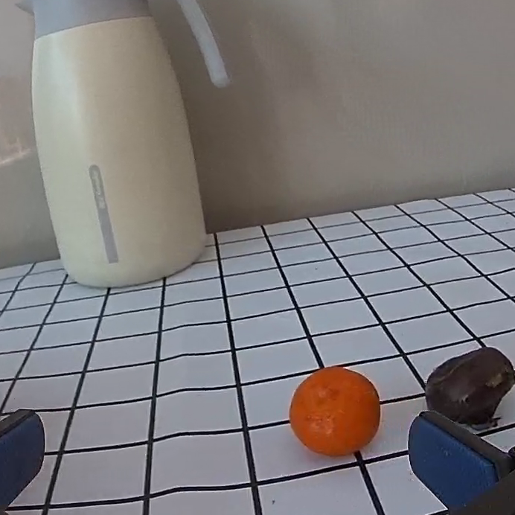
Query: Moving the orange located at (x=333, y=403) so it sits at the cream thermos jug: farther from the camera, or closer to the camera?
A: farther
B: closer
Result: A
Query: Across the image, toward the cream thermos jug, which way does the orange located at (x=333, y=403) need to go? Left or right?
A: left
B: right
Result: A
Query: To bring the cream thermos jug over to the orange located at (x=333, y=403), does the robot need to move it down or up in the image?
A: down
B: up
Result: A
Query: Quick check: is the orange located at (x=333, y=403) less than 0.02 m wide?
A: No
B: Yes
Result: A
